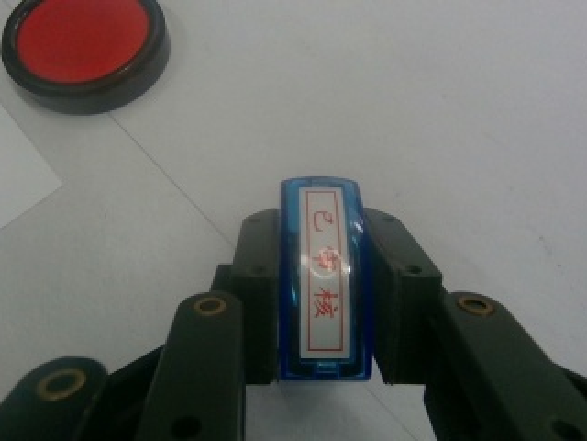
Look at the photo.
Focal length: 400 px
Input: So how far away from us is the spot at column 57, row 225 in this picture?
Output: 0.15 meters, roughly.
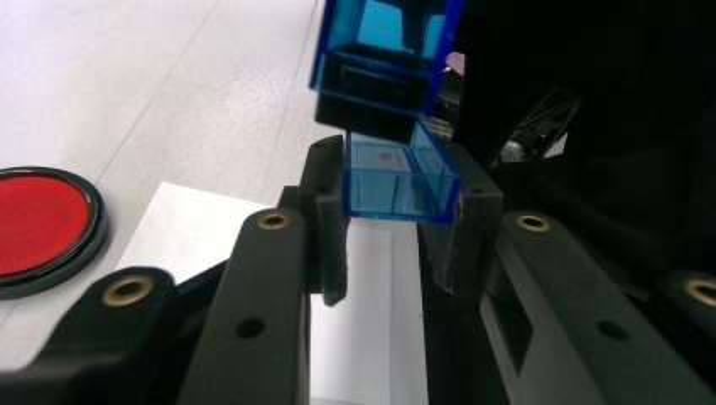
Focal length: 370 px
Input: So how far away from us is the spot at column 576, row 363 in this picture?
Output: 0.05 meters, roughly.
